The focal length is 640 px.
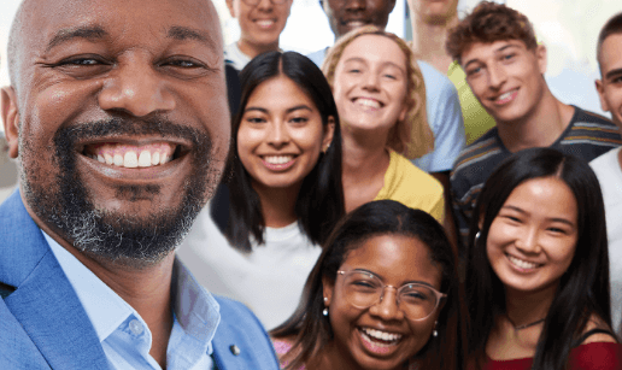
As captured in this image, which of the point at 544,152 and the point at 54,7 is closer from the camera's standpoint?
the point at 54,7

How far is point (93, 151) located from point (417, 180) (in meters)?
1.56

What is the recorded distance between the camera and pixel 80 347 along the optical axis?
30.3 inches

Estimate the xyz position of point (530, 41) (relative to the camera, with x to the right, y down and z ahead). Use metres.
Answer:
(0.80, -0.52, 2.34)

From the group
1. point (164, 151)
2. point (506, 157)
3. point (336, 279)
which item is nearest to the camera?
point (164, 151)

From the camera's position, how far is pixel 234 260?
216cm

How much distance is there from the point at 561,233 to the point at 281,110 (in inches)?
37.0

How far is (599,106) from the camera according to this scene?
2501mm

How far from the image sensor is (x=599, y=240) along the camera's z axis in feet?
6.41

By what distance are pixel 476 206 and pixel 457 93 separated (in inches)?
23.2

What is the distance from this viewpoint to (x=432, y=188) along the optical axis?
2270 mm

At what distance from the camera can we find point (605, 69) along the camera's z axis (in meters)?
2.36

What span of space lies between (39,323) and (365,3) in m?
1.94

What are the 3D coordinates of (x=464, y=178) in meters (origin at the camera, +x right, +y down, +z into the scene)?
(0.56, -0.02, 2.34)

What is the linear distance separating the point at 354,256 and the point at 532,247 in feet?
1.74

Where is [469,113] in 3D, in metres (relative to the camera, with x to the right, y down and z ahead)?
(0.61, -0.27, 2.48)

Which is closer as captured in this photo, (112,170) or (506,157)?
(112,170)

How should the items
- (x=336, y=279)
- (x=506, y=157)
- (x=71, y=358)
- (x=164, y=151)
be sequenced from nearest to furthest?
(x=71, y=358) → (x=164, y=151) → (x=336, y=279) → (x=506, y=157)

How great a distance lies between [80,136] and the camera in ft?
2.78

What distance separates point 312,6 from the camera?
2.39 metres

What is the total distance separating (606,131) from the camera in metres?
2.40

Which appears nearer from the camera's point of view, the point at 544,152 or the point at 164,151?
the point at 164,151

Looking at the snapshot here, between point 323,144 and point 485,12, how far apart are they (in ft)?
2.58
